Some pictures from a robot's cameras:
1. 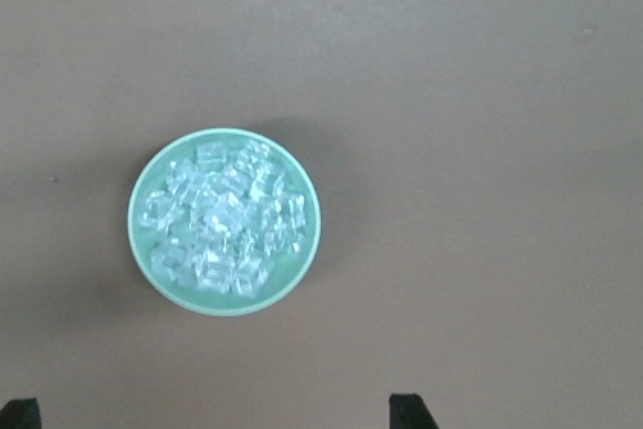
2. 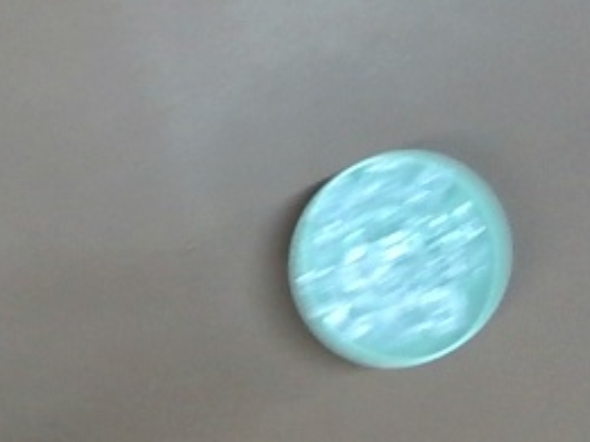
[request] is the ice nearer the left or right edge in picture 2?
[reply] Right
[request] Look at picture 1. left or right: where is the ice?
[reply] Left
